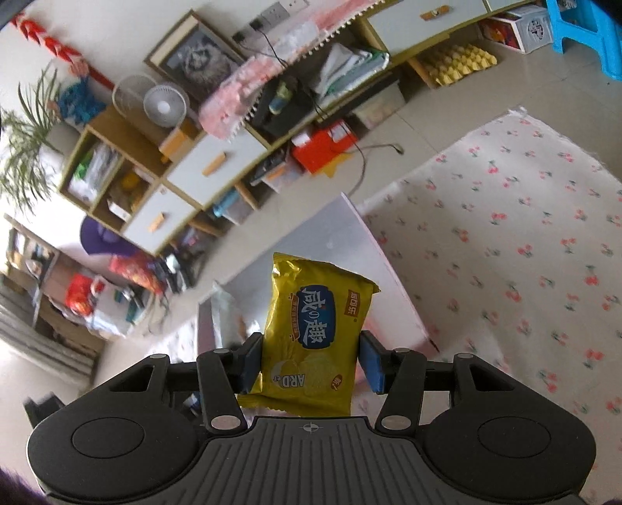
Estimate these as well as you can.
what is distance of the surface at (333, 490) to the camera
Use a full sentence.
The scene depth at the surface at (333, 490) is 0.038 meters.
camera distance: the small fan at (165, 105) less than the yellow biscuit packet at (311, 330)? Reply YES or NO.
NO.
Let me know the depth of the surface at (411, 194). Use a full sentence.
The estimated depth of the surface at (411, 194) from the camera is 0.310 meters.
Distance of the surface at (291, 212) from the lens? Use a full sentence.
The z-distance from the camera to the surface at (291, 212) is 1.040 meters.
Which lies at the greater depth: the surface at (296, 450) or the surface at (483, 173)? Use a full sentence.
Of the surface at (296, 450) and the surface at (483, 173), the one with the larger depth is the surface at (483, 173).
